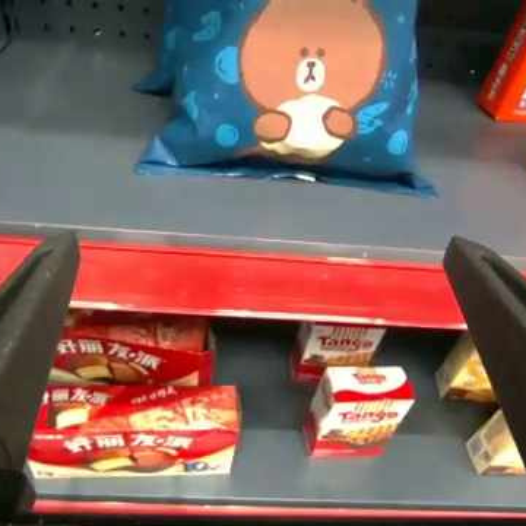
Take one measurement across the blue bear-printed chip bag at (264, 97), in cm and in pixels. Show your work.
Real size ≈ 15.6 cm
Opposite edges: (173, 97), (417, 97)
Size in the image = 417 - 173 = 244 px
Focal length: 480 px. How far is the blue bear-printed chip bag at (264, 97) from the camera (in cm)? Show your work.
Distance from the camera = focal length × real size / size in the image = 480 × 15.6 / 244 = 30.7 cm
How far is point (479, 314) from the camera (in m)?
0.11
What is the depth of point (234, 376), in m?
0.69
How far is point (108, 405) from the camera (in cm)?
52.6
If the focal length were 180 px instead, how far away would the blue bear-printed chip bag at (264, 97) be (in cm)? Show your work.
Distance from the camera = focal length × real size / size in the image = 180 × 15.6 / 244 = 11.5 cm
